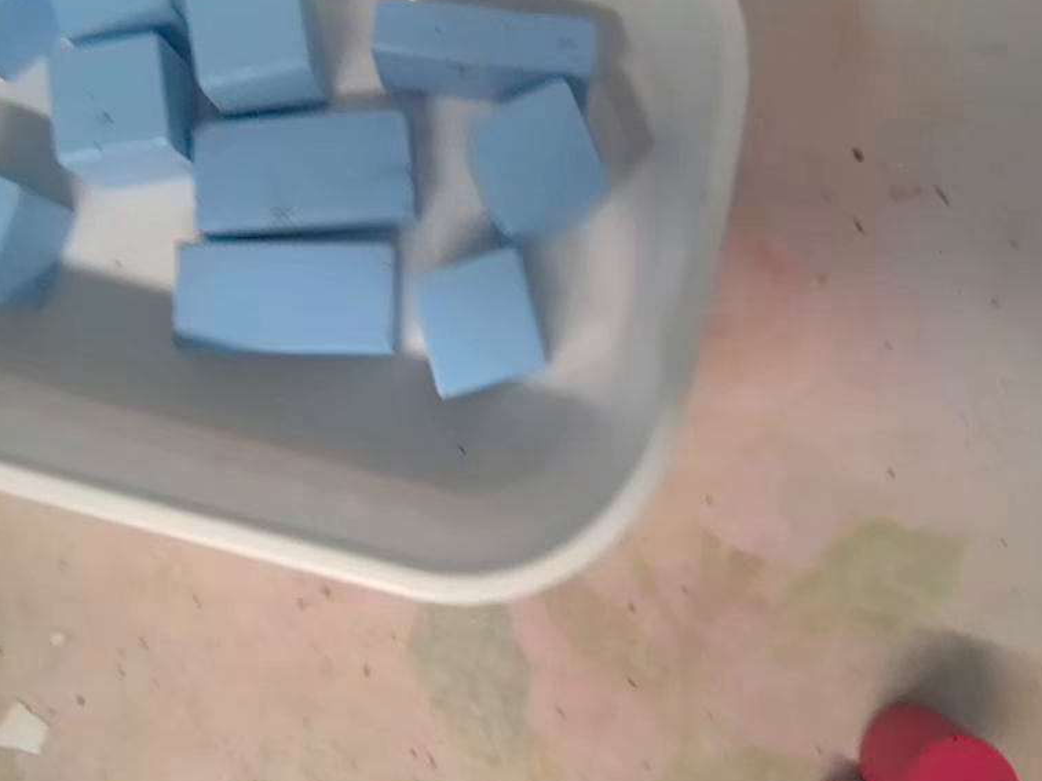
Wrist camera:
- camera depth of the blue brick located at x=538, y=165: 0.25 m
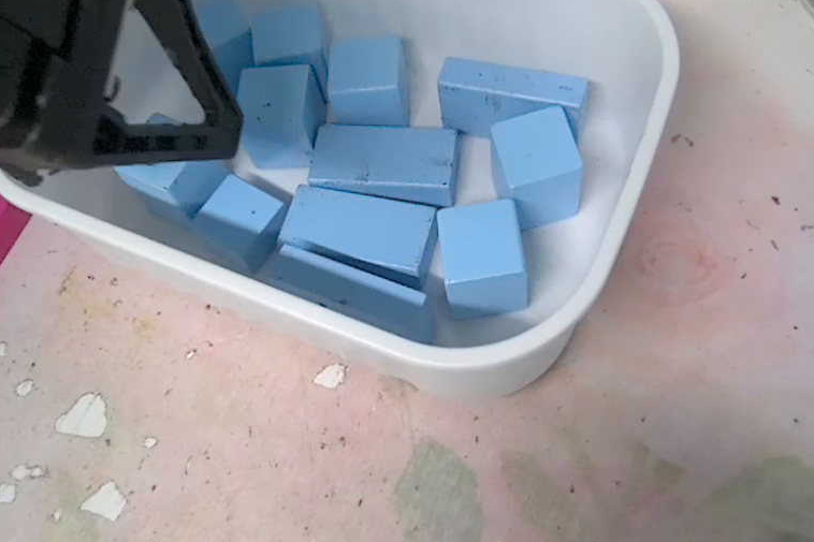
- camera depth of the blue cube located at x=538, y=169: 0.28 m
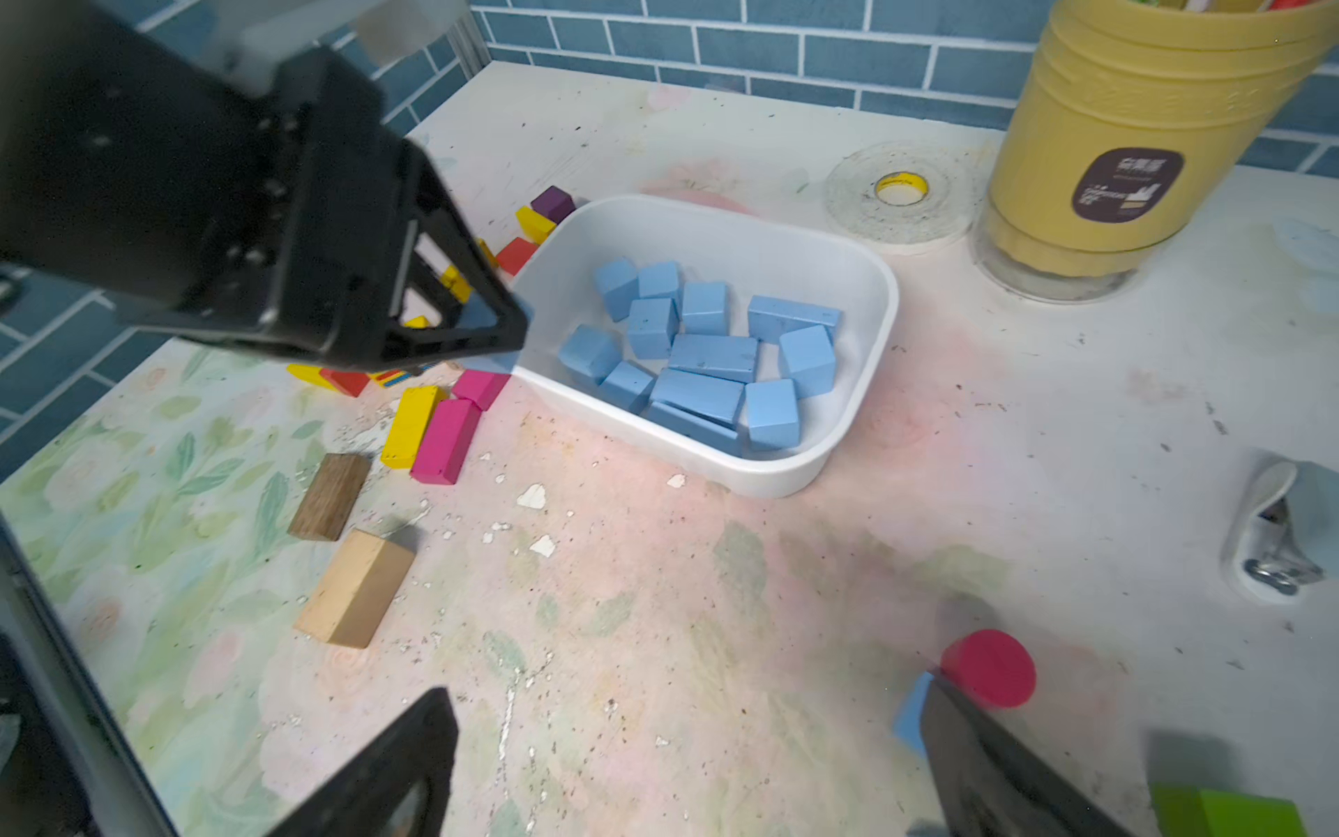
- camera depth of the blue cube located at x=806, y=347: 0.30 m
